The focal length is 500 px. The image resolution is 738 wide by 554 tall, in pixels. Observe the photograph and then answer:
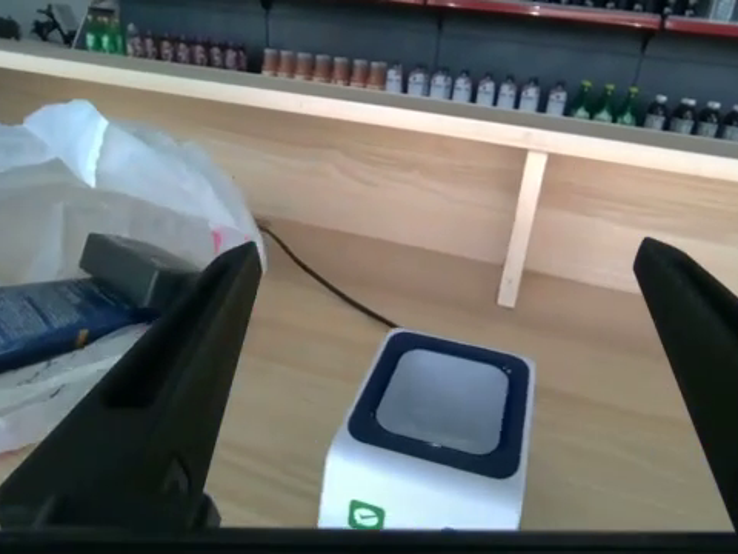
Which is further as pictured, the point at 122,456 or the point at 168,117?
the point at 168,117

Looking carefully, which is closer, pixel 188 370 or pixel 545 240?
pixel 188 370

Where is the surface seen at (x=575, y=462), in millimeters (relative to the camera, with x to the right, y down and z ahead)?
(134, 120, 314)

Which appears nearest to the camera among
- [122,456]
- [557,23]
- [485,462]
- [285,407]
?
[122,456]

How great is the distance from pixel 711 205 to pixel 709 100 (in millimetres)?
1517

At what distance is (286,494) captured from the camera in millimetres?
285

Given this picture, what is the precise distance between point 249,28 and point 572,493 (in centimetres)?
221.7

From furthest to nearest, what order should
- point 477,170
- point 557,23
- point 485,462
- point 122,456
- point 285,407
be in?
1. point 557,23
2. point 477,170
3. point 285,407
4. point 485,462
5. point 122,456

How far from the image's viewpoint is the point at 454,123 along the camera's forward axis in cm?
43.9

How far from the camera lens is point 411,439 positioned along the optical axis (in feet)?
0.797

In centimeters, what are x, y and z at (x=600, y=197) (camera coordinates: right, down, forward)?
(24.1, -8.2, 50.5)

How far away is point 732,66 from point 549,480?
1.848m

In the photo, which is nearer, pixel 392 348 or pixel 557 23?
pixel 392 348

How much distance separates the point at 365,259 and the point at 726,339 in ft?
1.593

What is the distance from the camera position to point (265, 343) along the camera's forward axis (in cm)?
41.1

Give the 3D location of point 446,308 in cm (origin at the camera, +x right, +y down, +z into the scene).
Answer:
(7.5, 3.0, 47.8)

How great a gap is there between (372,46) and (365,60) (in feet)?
0.495

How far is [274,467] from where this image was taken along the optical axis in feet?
0.987

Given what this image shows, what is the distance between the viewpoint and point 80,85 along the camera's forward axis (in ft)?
2.219

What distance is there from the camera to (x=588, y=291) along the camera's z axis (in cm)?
52.6

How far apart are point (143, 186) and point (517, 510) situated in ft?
1.026

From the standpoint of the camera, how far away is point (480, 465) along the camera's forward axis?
230 mm

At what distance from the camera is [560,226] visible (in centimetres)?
53.3
